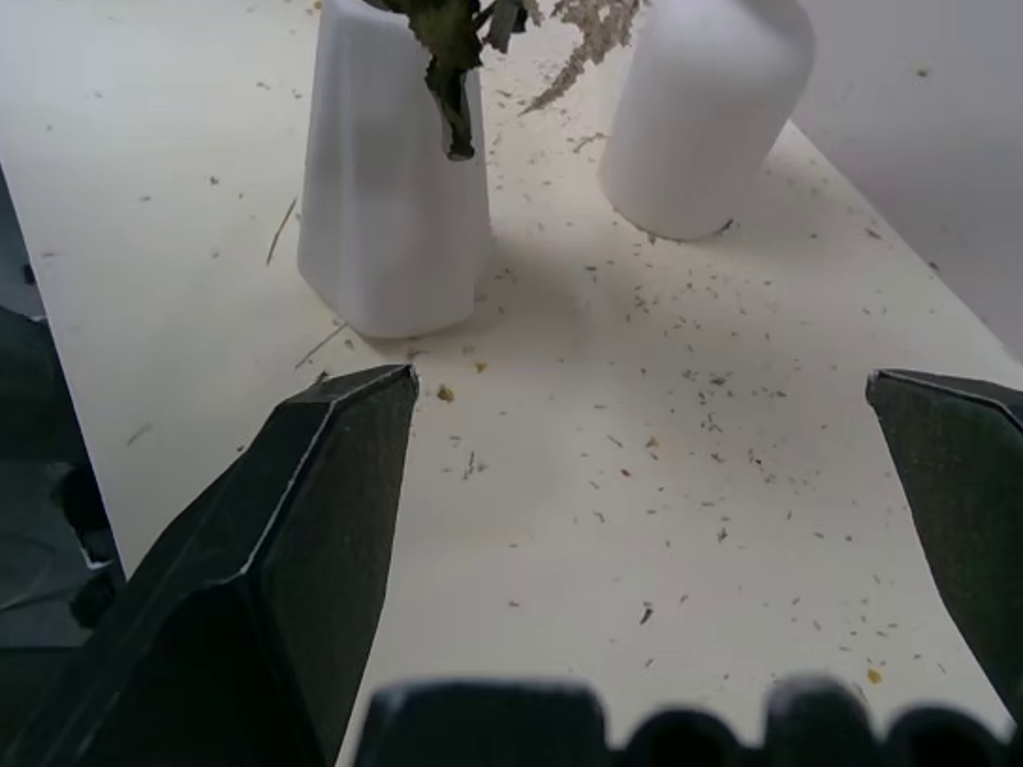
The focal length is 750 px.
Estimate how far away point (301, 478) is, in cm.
6.6
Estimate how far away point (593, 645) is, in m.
0.265
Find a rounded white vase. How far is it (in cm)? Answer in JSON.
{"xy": [723, 51], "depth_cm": 30.0}
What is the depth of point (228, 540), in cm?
6.0
